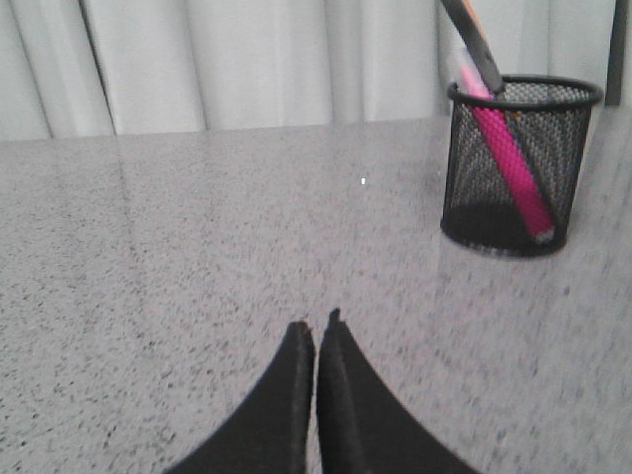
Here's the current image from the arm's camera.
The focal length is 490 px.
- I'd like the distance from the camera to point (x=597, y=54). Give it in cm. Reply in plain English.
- It's roughly 63.5cm from the lens.
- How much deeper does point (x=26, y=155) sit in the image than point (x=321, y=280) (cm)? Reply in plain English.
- 23.6cm, approximately.
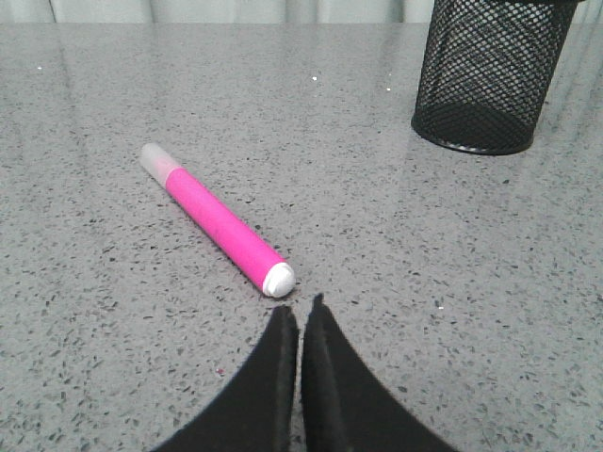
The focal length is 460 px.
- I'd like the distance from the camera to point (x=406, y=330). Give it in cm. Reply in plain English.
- It's roughly 17.6cm from the lens.
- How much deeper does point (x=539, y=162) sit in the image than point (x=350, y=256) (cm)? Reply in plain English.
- 7.9cm, approximately.
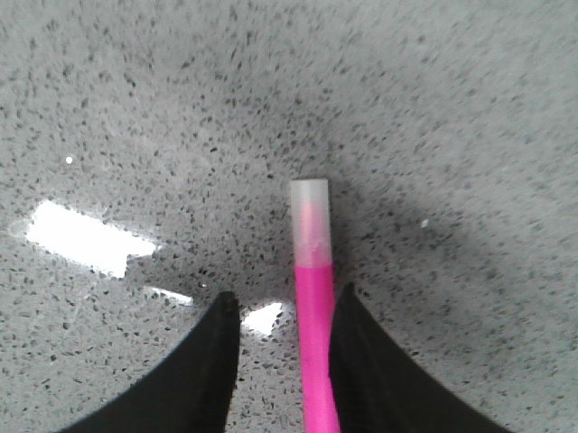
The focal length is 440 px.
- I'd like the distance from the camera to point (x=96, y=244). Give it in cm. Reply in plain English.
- It's roughly 17.7cm from the lens.
